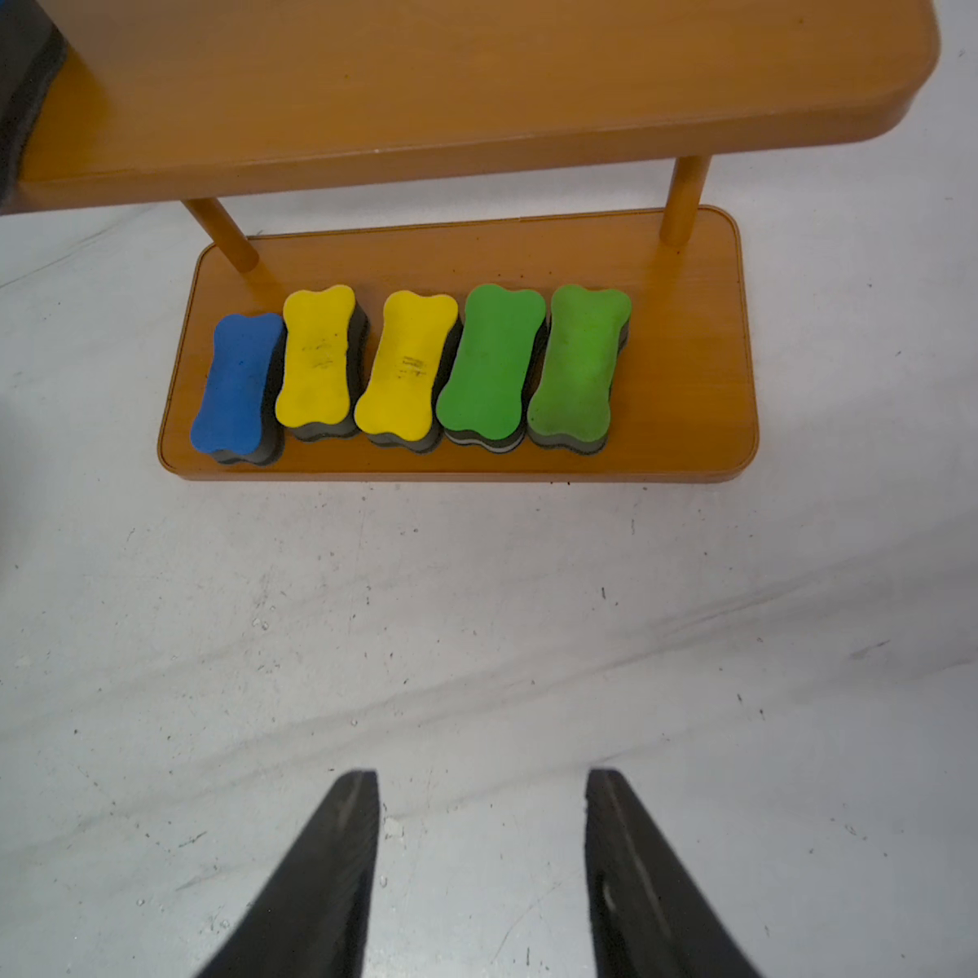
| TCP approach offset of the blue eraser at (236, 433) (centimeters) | 18 |
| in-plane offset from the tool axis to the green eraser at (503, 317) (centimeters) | 1 to the right, then 4 up |
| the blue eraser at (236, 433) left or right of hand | left |
